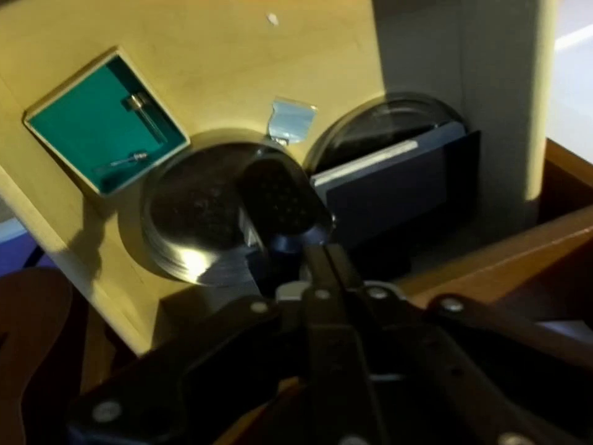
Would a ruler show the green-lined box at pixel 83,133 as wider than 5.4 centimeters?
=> yes
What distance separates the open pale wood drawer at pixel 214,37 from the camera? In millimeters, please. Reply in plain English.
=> The range from the camera to the open pale wood drawer at pixel 214,37 is 276 millimeters.
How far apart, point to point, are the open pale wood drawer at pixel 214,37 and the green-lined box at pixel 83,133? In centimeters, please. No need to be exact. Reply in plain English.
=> The estimated distance from the green-lined box at pixel 83,133 to the open pale wood drawer at pixel 214,37 is 10 centimeters.
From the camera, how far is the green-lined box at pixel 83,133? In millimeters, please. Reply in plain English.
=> In camera coordinates, the green-lined box at pixel 83,133 has a depth of 289 millimeters.
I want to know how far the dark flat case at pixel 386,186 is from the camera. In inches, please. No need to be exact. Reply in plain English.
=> The estimated depth of the dark flat case at pixel 386,186 from the camera is 13 inches.
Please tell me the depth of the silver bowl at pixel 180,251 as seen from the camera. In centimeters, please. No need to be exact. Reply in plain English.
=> In camera coordinates, the silver bowl at pixel 180,251 has a depth of 36 centimeters.
